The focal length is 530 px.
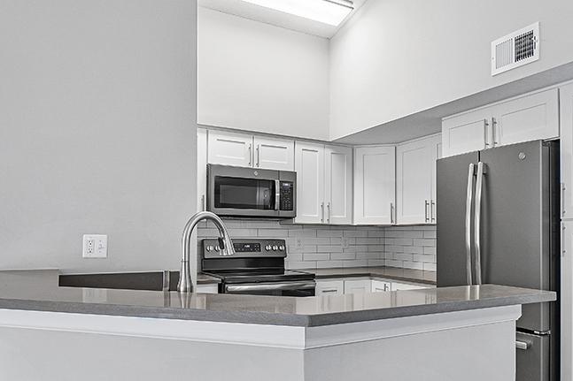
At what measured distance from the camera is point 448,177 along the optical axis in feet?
11.0

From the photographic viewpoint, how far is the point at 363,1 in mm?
4257

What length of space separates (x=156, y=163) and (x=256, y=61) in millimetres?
1887

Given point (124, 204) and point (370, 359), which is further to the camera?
point (124, 204)

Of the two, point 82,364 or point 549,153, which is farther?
point 549,153

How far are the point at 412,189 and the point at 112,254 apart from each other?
2539mm

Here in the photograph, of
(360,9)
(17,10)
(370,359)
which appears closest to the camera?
(370,359)

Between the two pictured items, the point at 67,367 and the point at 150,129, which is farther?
the point at 150,129

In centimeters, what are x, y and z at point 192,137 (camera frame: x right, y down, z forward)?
(-50, -28, 300)

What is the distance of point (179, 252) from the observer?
2890mm

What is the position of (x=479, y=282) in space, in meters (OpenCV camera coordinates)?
(1.15, 0.55, 3.01)

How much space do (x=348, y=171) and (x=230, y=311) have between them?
3.62 metres

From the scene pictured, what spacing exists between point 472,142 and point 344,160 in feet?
5.24

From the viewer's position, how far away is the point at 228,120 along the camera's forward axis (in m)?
4.34

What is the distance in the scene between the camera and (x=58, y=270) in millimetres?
2658

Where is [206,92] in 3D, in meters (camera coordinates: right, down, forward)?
(-0.60, -0.76, 4.28)

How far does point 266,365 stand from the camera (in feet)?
4.59

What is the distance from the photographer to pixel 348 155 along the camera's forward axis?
4846mm

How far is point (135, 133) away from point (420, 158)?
2395 millimetres

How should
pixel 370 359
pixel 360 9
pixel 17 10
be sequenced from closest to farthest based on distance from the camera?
pixel 370 359 → pixel 17 10 → pixel 360 9

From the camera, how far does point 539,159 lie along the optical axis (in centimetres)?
272

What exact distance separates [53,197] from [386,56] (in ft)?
8.08

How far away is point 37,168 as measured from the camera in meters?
2.70
